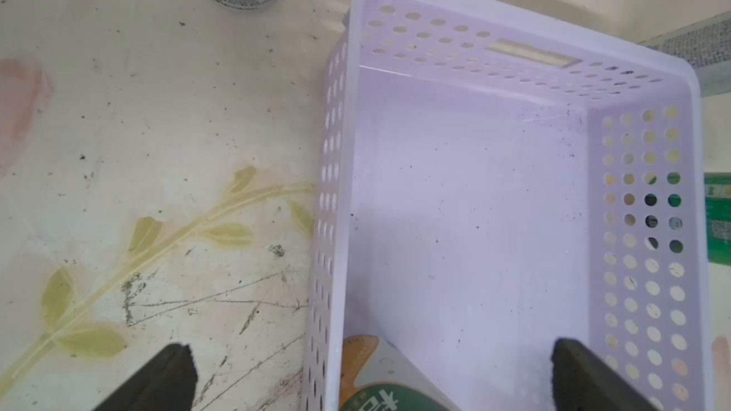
Q1. With respect to the gripper, is the basket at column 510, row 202 located on the left or on the right?
A1. right

Q2. If the hand keeps moving straight where it points, how far until the fingertips are level with the basket?
A2. roughly 18.2 cm

